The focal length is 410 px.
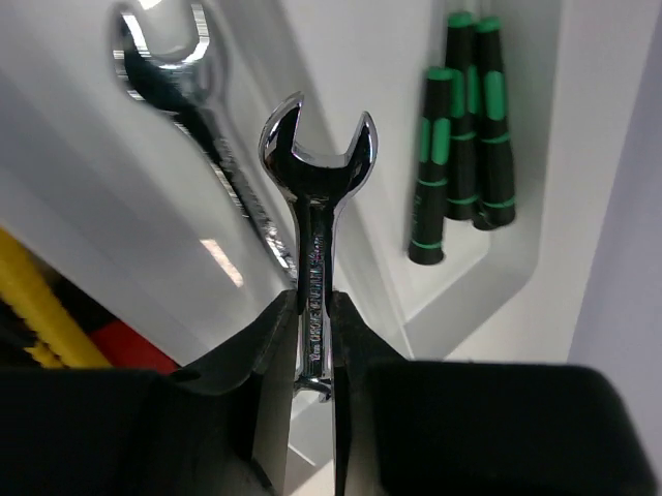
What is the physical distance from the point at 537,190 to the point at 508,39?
81 mm

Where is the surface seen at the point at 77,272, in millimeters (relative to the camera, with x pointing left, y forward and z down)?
(81, 130, 6)

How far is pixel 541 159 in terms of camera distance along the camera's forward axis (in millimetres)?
199

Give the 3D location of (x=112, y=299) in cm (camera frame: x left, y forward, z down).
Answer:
(7.5, 14.1, 1.6)

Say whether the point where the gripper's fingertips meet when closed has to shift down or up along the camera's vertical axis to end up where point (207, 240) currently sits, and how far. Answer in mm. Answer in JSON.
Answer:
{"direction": "up", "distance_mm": 22}

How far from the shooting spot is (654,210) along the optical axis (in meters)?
0.364

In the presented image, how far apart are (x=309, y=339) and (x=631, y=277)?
1.476ft

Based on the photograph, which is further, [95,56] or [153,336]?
[153,336]

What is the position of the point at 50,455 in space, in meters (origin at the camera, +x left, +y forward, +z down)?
(0.021, 0.030, 0.015)

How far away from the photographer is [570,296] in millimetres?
448

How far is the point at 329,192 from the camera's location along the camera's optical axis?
122 mm

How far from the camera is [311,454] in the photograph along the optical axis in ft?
0.751

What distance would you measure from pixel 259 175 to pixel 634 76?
288 millimetres

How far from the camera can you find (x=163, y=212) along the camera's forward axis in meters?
0.136

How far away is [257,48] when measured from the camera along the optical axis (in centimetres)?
12.5

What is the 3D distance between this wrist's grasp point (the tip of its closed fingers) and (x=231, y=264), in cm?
3.7

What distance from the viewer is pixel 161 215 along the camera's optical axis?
0.445 feet

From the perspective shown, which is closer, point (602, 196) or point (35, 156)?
point (35, 156)

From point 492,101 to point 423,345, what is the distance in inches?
5.80

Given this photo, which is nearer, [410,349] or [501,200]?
[501,200]

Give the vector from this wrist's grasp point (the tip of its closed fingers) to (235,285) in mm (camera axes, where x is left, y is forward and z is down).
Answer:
(33, 19, -4)

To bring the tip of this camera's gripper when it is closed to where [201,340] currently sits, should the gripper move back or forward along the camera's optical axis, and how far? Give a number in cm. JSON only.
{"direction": "forward", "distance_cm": 2.2}

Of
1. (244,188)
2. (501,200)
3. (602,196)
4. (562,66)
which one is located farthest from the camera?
(602,196)

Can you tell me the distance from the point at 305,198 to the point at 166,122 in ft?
0.159

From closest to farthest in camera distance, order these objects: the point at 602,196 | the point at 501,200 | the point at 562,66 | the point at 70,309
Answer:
the point at 70,309 → the point at 501,200 → the point at 562,66 → the point at 602,196

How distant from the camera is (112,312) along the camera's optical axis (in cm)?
13.3
